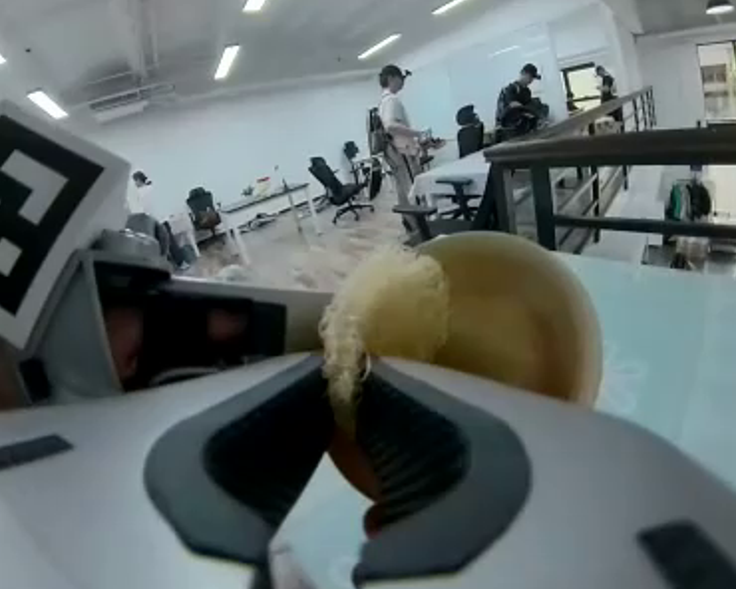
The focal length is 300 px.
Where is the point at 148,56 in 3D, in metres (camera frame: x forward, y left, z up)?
(2.706, 3.150, 3.143)

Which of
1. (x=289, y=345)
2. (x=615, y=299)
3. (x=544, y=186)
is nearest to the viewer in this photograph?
(x=289, y=345)

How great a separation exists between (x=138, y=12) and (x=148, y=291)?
4070mm

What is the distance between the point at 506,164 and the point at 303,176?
16.033 ft

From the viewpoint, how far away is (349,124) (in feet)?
16.60

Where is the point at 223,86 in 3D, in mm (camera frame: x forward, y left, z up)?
(3920, 2478, 3401)

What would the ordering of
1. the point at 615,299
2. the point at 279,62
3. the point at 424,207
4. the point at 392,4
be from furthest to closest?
1. the point at 279,62
2. the point at 392,4
3. the point at 424,207
4. the point at 615,299

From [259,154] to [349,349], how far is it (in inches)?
216.04

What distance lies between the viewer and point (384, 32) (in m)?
4.16

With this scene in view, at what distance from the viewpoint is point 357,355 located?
0.11m

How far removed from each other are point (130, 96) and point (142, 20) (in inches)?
70.61

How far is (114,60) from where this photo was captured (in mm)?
2439

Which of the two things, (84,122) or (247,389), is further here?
(84,122)

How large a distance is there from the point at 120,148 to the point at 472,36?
6216mm

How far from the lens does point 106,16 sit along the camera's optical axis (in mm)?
1594

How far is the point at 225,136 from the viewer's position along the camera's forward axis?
4311mm

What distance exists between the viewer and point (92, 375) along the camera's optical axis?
6.6 cm

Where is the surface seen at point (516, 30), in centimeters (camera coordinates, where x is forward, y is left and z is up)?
(315.6, -238.1, 379.6)

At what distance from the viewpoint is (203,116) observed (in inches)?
158.37

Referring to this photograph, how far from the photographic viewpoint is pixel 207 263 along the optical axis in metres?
3.96

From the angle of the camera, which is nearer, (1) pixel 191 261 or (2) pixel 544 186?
(2) pixel 544 186

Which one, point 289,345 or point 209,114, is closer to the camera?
point 289,345

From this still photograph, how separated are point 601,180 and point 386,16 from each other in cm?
477.5
